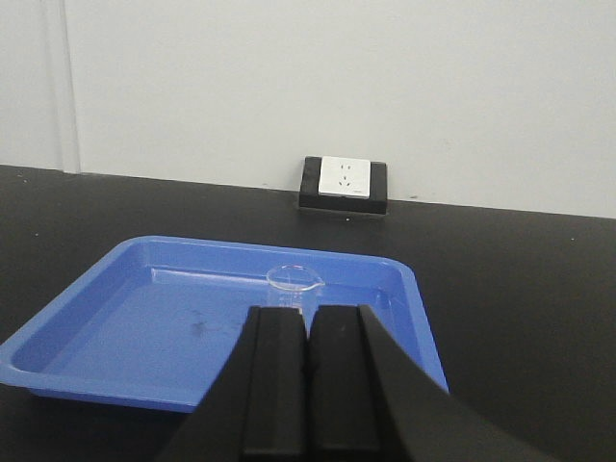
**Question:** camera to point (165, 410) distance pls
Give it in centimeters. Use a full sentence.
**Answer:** The distance from the camera to point (165, 410) is 33.5 cm.

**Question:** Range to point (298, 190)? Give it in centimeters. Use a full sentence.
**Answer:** Point (298, 190) has a depth from the camera of 86.8 cm.

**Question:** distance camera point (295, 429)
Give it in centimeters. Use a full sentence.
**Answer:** The distance from the camera to point (295, 429) is 7.3 cm.

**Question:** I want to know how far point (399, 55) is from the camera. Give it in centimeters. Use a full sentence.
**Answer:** Seen from the camera, point (399, 55) lies at a depth of 77.9 cm.

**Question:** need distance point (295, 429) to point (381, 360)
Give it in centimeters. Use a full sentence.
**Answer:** The real-world distance between point (295, 429) and point (381, 360) is approximately 2.4 cm.

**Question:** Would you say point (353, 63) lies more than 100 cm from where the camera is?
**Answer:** no

